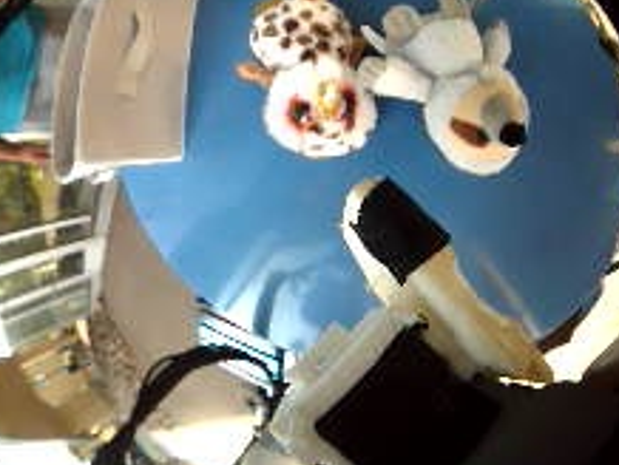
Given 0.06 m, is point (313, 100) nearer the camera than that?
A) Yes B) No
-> B
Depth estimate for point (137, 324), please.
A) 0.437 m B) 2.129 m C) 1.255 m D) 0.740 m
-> B
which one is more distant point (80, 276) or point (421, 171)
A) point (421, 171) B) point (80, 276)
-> B
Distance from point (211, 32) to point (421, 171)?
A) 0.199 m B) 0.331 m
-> B
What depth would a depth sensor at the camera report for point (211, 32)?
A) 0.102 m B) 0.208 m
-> B
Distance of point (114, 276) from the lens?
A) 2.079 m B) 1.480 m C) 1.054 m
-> A
